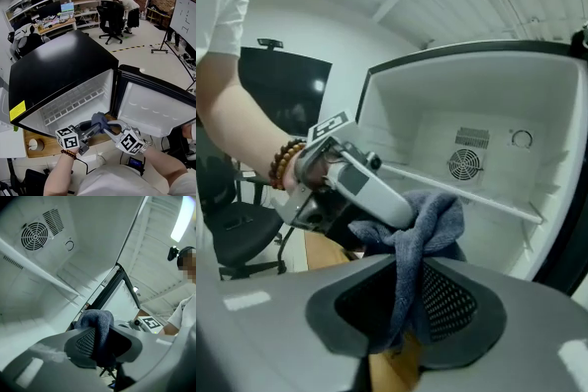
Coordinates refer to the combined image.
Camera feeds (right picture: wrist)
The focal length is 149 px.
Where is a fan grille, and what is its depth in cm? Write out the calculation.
Location: (465, 164)
Edge pixels: (453, 153), (475, 175)
Span in the image = √((475 - 453)² + (175 - 153)²) = 31 px
Physical span ≈ 8.1 cm
Depth = focal length · physical span / span in the image = 149 · 8.1 / 31 = 38.9 cm
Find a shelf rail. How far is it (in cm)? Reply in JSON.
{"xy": [473, 195], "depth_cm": 20.8}
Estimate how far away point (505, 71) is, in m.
0.165
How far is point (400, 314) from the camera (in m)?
0.087
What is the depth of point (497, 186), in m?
0.330
